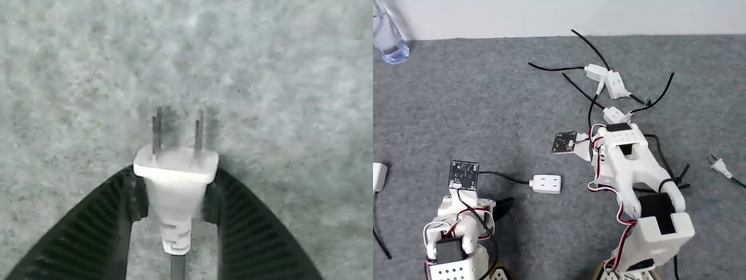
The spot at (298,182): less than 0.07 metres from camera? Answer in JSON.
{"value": false}
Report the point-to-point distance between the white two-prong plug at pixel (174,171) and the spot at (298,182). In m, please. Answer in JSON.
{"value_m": 0.039}
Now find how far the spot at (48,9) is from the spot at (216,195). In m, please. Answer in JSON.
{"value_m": 0.069}
